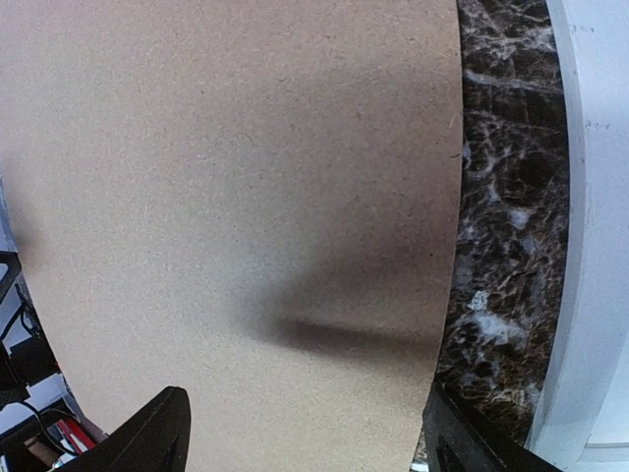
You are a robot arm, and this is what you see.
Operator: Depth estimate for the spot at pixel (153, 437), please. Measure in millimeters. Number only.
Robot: 70
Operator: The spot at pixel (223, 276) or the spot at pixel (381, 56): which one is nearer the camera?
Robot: spot at pixel (381, 56)
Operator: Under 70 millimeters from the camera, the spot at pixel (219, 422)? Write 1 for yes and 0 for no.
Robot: 0
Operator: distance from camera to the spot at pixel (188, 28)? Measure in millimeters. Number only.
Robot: 98
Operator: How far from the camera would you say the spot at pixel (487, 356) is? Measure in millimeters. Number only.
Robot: 82
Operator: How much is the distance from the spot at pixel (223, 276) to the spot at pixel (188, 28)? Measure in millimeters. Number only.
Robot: 92
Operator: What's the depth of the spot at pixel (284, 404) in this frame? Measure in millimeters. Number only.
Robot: 130
